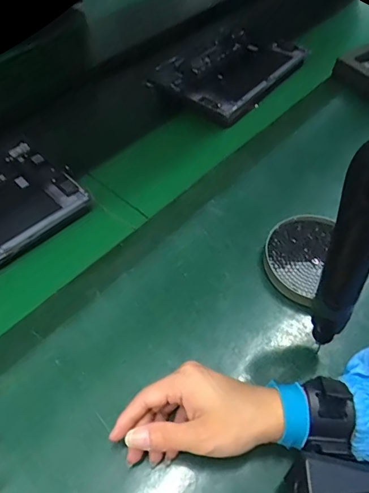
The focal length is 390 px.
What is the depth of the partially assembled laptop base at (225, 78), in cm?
67.9
